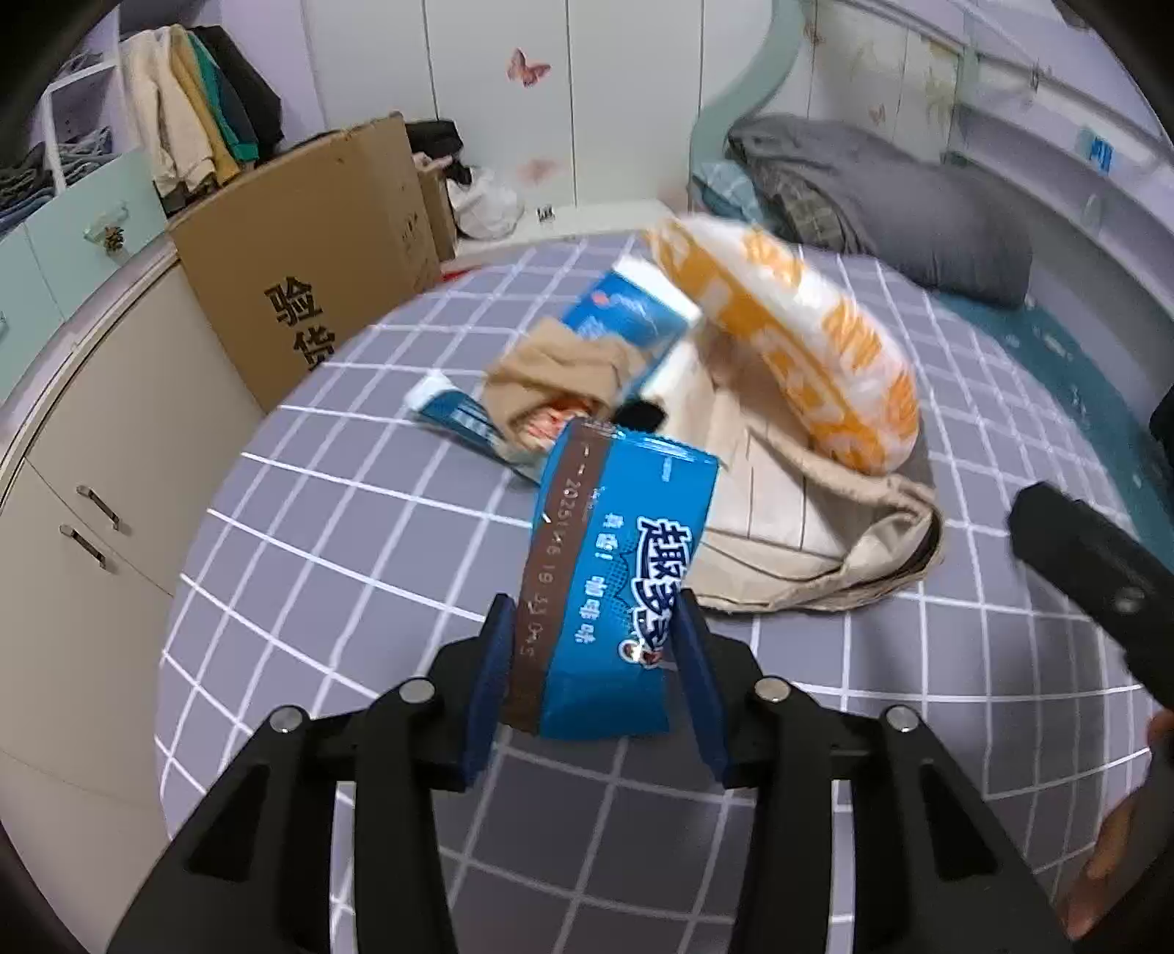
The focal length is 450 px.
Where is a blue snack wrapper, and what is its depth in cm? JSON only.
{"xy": [621, 511], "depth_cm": 12.2}
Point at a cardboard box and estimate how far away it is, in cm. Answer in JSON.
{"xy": [434, 187], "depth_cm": 88.9}
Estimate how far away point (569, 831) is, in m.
0.10
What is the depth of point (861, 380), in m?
0.13
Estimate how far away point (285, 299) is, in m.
0.66
